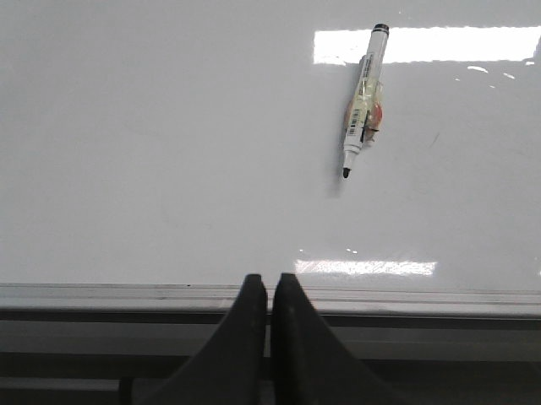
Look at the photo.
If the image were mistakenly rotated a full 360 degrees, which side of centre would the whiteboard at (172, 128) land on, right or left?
Left.
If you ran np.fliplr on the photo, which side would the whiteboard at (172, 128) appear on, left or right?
Right.
